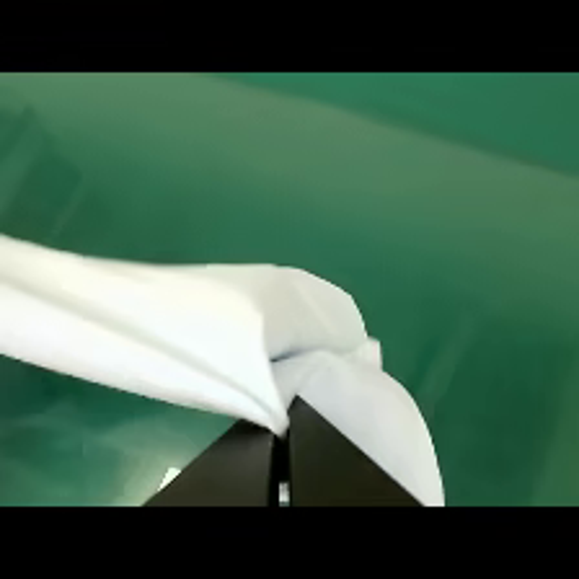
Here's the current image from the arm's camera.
The distance from the camera to the spot at (319,443) comes out to 0.13 meters.
Measured from the camera, the spot at (368,474) is 0.12 meters away.
The spot at (319,443) and the spot at (368,474) sit about 0.02 meters from each other.
